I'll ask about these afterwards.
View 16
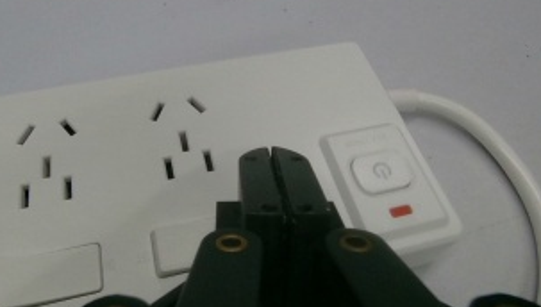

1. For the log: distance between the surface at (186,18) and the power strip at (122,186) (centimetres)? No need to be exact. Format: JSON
{"value_cm": 11}
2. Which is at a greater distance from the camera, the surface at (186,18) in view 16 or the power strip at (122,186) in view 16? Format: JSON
{"value": "surface at (186,18) in view 16"}
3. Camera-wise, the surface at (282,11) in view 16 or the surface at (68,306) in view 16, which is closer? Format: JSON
{"value": "surface at (68,306) in view 16"}
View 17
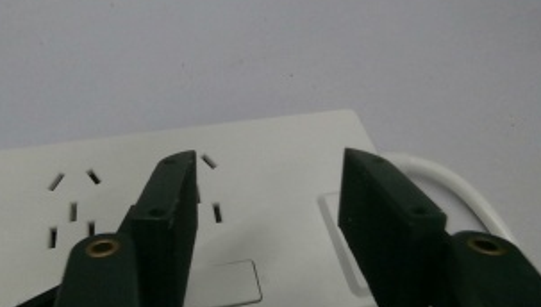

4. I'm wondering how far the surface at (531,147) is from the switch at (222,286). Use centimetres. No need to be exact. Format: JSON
{"value_cm": 18}
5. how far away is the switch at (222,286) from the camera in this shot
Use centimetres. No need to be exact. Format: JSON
{"value_cm": 12}
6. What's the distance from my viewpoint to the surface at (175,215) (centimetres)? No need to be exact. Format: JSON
{"value_cm": 8}
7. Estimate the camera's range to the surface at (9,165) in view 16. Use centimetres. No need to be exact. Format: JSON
{"value_cm": 11}
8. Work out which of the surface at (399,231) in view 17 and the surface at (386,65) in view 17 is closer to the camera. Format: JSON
{"value": "surface at (399,231) in view 17"}
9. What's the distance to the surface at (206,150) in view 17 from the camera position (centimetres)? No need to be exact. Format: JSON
{"value_cm": 15}
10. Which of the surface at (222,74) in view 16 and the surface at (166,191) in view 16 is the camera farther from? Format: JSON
{"value": "surface at (222,74) in view 16"}
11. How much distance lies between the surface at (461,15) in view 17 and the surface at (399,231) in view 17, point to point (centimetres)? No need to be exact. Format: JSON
{"value_cm": 26}
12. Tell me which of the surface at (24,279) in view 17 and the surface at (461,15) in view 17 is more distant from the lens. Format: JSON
{"value": "surface at (461,15) in view 17"}
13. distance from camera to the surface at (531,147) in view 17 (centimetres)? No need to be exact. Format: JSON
{"value_cm": 21}
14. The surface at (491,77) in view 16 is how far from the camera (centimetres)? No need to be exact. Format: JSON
{"value_cm": 19}
